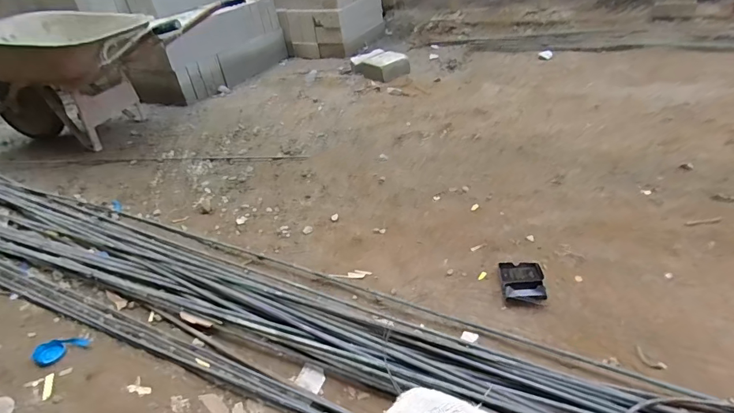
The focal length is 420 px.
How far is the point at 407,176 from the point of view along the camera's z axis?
4.821 ft

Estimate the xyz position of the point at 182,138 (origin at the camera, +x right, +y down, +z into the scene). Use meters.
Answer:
(-0.830, -0.307, 1.895)

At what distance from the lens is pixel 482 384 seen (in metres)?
0.76

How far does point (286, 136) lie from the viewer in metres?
1.82

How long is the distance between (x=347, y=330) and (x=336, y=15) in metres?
2.19

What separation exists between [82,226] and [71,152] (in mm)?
769

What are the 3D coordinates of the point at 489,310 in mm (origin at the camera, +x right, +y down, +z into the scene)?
(273, 231, 940)

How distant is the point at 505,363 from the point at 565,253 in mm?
395

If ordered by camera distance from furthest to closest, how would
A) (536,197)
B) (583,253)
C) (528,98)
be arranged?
(528,98) > (536,197) > (583,253)

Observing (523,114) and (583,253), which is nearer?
(583,253)

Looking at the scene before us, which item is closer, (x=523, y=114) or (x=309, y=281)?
(x=309, y=281)

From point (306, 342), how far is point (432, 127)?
1121mm

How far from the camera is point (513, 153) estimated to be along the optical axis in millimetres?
1479

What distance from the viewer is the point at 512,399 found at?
0.73 meters

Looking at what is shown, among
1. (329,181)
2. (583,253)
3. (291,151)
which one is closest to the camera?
(583,253)

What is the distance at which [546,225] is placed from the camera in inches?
45.73

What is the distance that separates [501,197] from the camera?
1303 millimetres

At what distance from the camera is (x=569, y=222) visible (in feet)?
3.73

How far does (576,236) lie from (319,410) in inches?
30.34

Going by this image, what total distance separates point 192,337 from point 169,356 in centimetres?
5.8

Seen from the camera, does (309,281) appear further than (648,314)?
Yes

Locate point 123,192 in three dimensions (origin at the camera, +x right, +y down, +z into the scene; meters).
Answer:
(-0.854, -0.048, 1.480)

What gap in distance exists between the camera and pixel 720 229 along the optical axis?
1038 millimetres
